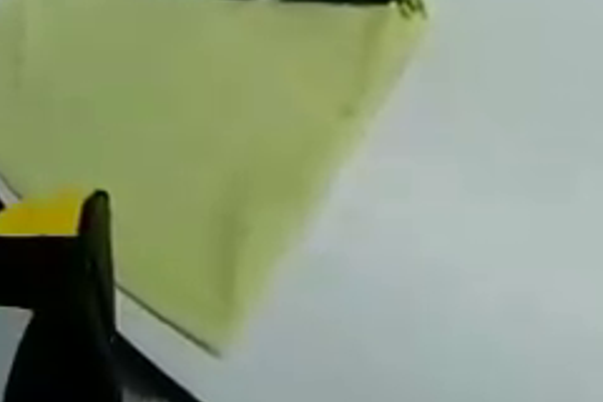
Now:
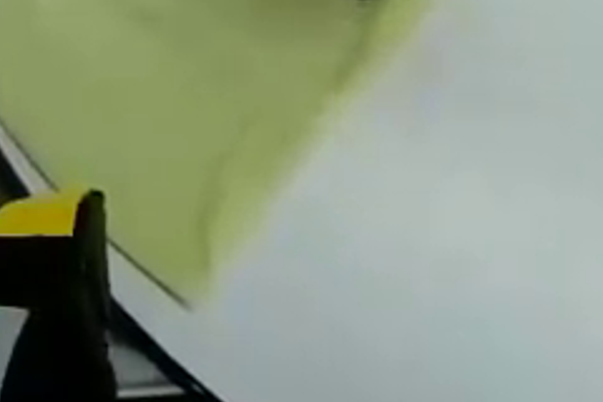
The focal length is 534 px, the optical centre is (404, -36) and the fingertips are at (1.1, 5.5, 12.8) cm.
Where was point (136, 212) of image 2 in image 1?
[155, 258]
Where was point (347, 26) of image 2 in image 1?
[349, 54]
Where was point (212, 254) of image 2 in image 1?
[236, 297]
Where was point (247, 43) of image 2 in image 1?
[248, 78]
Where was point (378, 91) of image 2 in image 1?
[384, 119]
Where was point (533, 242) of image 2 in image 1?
[550, 257]
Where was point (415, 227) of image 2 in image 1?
[436, 252]
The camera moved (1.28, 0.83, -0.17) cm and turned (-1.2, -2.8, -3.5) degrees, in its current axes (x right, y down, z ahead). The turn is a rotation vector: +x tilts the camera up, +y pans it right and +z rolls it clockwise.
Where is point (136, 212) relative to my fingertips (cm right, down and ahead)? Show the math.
Same point in image 1: (155, 258)
Lens distortion: too large to triangulate
Estimated depth ≈ 21.6 cm
Right of the camera ≈ -13.0 cm
Down from the camera ≈ 12.1 cm
From the fingertips = (right, down, depth) − fingertips = (-13.0, 12.1, 21.6) − (1.1, 5.5, 12.8) = (-14.1, 6.6, 8.8) cm
Is that point where the fingertips would close? no
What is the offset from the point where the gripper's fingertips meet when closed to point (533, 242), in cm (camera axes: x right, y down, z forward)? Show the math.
Same point in image 1: (550, 257)
Lens distortion: too large to triangulate
Estimated depth ≈ 20.0 cm
Right of the camera ≈ 5.5 cm
Down from the camera ≈ 11.8 cm
From the fingertips = (right, down, depth) − fingertips = (5.5, 11.8, 20.0) − (1.1, 5.5, 12.8) = (4.4, 6.3, 7.2) cm
Is that point where the fingertips would close? no
